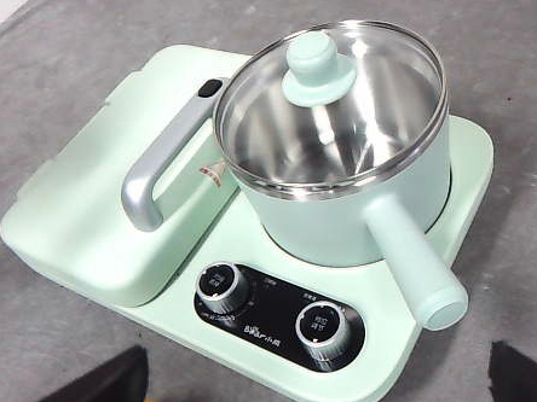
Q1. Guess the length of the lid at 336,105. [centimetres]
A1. It's about 15 cm long.

